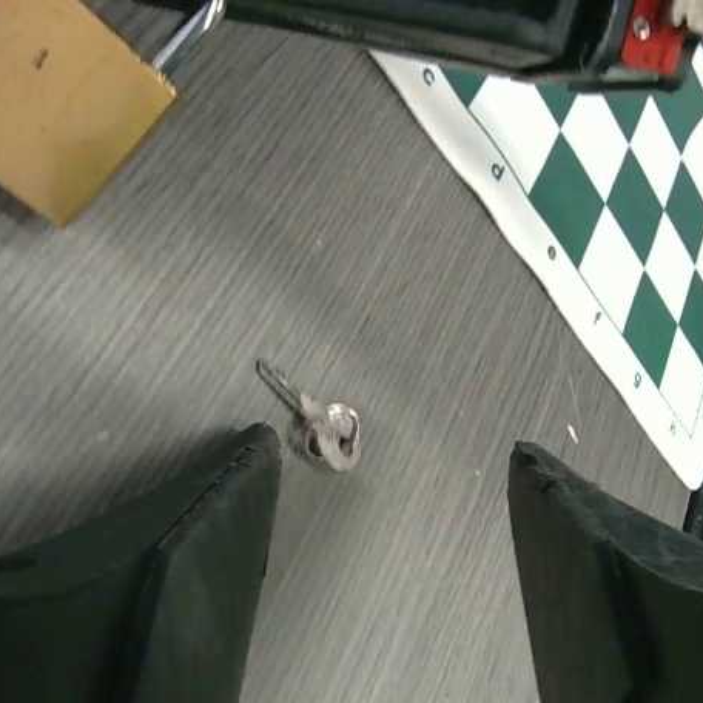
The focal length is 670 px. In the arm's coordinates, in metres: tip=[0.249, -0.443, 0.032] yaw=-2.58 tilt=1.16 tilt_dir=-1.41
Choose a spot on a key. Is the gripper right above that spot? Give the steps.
Key: at (324, 440)
Spot straight below the gripper: (331, 454)
Error right in the picture ~ -0.001 m
Error up in the picture ~ 0.003 m
Picture right, in the arm's axes = (cos(yaw), sin(yaw)) = (cos(-2.58), sin(-2.58)) = (-0.846, -0.533)
Picture up, in the arm's axes = (-sin(yaw), cos(yaw)) = (0.533, -0.846)
Move = error right * picture right + error up * picture up = -0.001 * (-0.846, -0.533) + 0.003 * (0.533, -0.846) = (0.002, -0.002) m
New position = tip + move = (0.249, -0.443) + (0.002, -0.002) = (0.251, -0.445) m
Length of the move = sqrt(0.002**2 + (-0.002)**2) = 0.003 m
Lined up (within 0.02 m)? 0.003 < 0.02, so yes
